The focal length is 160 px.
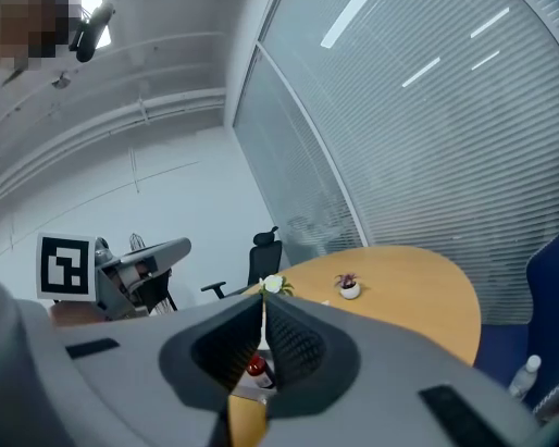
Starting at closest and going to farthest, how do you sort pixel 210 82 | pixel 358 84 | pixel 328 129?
pixel 358 84 → pixel 328 129 → pixel 210 82

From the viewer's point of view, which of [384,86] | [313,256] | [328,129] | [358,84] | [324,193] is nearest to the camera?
[384,86]

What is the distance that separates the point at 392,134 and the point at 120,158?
2712 mm

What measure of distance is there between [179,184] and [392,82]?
2069 millimetres

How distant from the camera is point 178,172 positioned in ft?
5.647

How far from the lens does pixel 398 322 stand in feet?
1.049

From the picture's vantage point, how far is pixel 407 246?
2.149 feet

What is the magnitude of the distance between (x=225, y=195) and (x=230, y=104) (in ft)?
3.647

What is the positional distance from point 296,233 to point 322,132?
3.039 feet

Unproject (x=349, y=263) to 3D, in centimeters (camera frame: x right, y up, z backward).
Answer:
(34.8, -20.1, -77.6)

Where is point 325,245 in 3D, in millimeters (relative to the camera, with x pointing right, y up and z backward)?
(353, -167, -1228)

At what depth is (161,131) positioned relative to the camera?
1.707 metres

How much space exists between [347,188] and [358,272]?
450mm

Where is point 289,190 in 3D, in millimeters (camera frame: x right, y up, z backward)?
(88, 274, -1353)

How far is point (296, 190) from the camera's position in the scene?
50.51 inches

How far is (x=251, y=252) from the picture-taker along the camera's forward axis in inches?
68.72

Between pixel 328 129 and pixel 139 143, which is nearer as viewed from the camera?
pixel 328 129

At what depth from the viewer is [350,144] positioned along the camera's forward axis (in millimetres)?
734

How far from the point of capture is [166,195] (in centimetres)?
164.2

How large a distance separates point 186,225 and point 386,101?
6.464 feet

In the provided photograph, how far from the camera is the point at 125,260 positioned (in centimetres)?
14.2

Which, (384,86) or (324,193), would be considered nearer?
(384,86)
